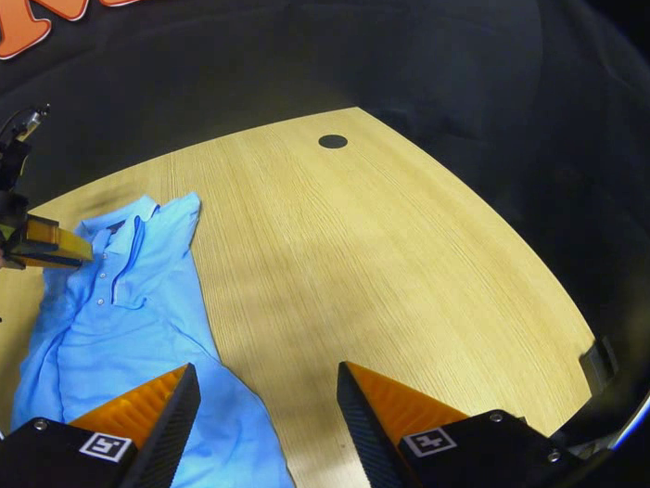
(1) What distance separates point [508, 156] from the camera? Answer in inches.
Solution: Roughly 22.7 inches.
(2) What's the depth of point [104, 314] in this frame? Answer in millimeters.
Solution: Roughly 260 millimeters.
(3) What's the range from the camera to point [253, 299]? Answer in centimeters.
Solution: Roughly 29.1 centimeters.
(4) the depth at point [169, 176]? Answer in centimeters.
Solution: Roughly 46.7 centimeters.
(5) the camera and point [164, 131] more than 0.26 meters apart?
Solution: Yes.
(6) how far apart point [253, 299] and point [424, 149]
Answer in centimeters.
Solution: Roughly 59.3 centimeters.
